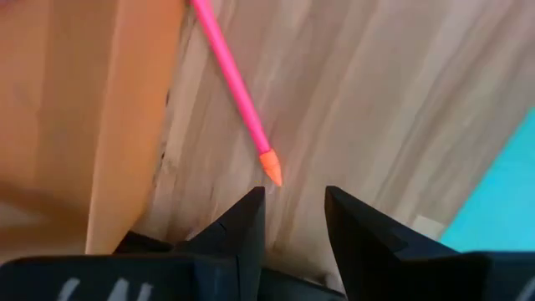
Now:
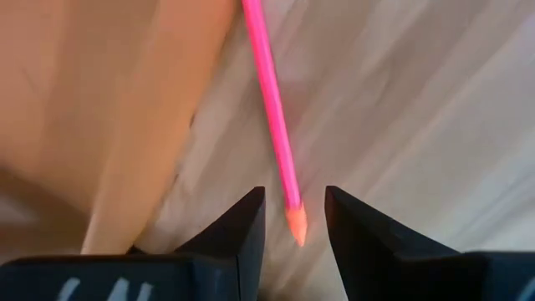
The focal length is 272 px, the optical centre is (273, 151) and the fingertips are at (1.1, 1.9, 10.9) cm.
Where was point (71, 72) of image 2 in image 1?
[57, 81]
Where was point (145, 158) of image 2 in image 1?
[132, 143]
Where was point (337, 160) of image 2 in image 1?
[290, 111]
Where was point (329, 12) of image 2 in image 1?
out of view
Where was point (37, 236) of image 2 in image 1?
[43, 232]
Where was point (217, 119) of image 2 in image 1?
[188, 90]
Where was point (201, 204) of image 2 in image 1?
[188, 176]
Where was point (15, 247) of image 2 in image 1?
[19, 245]
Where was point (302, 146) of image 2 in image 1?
[260, 102]
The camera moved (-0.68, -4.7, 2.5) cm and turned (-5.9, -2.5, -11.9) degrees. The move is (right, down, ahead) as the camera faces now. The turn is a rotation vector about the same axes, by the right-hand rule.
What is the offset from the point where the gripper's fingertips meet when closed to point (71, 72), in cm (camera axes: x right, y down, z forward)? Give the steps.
Match in image 1: (57, 81)
Lens distortion: small
With the camera's turn undone = (57, 81) rotated by (5.9, 2.5, 11.9) degrees = (89, 10)
Shift in y = 10 − 72 = -62 px
Pixels from centre = 10 − 151 = -141 px
Depth = (focal length × move down − pixels from centre × move ahead) / shift = (272 × (-4.7) − (-141) × 2.5) / (-62) = (-1278.4 − (-352.5)) / (-62) = -925.9 / (-62) = 14.9 cm
Right of the camera ≈ -11.2 cm
Down from the camera ≈ -4.4 cm
From the fingertips = (right, down, depth) − fingertips = (-11.2, -4.4, 14.9) − (1.1, 1.9, 10.9) = (-12.3, -6.3, 4.0) cm
Between the fingers? no
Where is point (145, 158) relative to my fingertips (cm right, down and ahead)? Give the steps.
Match in image 1: (132, 143)
Lens distortion: small
With the camera's turn undone = (132, 143) rotated by (5.9, 2.5, 11.9) degrees = (152, 88)
Shift in y = 88 − 158 = -70 px
Pixels from centre = 88 − 151 = -63 px
Depth = (focal length × move down − pixels from centre × move ahead) / shift = (272 × (-4.7) − (-63) × 2.5) / (-70) = (-1278.4 − (-157.5)) / (-70) = -1120.9 / (-70) = 16.0 cm
Right of the camera = (x − centre x) × depth / focal length = (145 − 273) × 16.0 / 272 = -7.5 cm
Down from the camera = (y − centre y) × depth / focal length = (158 − 151) × 16.0 / 272 = 0.4 cm
From the fingertips = (right, down, depth) − fingertips = (-7.5, 0.4, 16.0) − (1.1, 1.9, 10.9) = (-8.6, -1.5, 5.1) cm
Between the fingers? no
